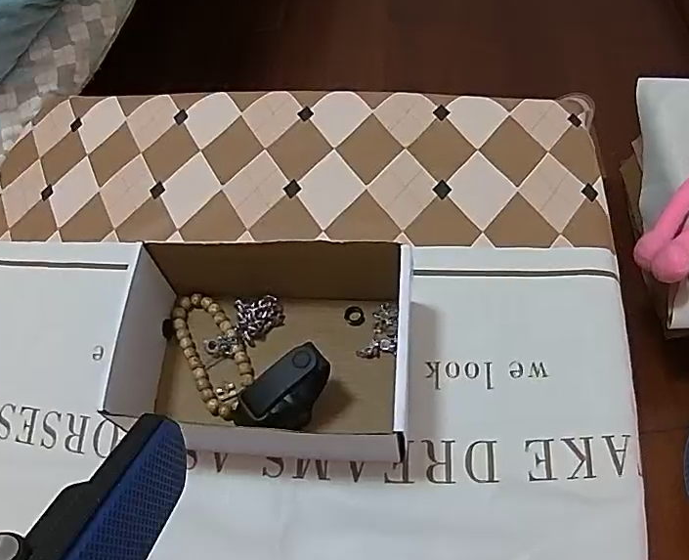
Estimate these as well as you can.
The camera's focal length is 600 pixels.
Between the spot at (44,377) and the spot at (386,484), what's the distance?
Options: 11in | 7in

11in

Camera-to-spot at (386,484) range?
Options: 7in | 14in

14in

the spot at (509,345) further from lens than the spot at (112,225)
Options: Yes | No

No

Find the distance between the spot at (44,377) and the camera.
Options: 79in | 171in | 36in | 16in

16in

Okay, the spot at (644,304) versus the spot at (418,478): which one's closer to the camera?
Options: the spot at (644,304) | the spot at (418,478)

the spot at (418,478)

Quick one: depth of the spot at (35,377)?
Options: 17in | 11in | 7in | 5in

17in

